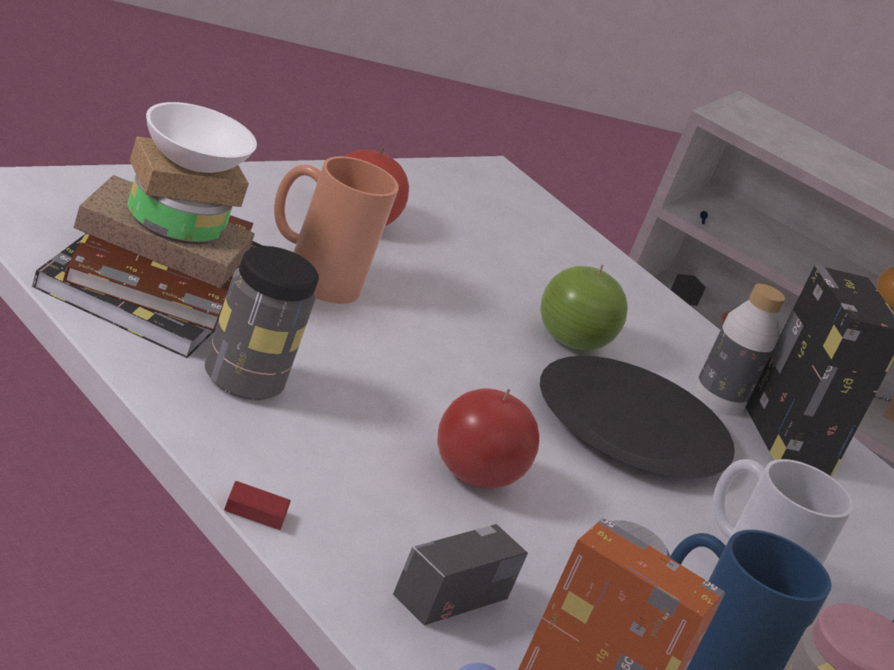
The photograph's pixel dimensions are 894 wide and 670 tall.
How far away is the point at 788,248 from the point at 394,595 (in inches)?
61.24

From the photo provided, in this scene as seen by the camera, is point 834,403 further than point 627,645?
Yes

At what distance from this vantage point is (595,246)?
1.976m

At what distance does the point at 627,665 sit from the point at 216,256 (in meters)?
0.572

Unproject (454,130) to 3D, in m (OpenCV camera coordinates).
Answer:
(0.017, -0.487, 4.428)

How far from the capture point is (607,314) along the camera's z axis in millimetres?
1710

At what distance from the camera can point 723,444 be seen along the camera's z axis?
1.658m

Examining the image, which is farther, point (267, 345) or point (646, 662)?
point (267, 345)

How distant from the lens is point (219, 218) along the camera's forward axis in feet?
5.090

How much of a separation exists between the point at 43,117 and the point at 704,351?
7.276 ft

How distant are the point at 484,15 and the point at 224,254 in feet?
10.463

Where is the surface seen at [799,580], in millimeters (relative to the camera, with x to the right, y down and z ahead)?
(256, 178, 1350)

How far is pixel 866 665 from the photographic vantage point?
1198 millimetres

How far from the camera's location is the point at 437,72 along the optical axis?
4702mm

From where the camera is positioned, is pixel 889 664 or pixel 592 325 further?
pixel 592 325

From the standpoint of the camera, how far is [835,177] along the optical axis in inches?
102.74

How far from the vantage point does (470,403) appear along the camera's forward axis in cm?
145.4
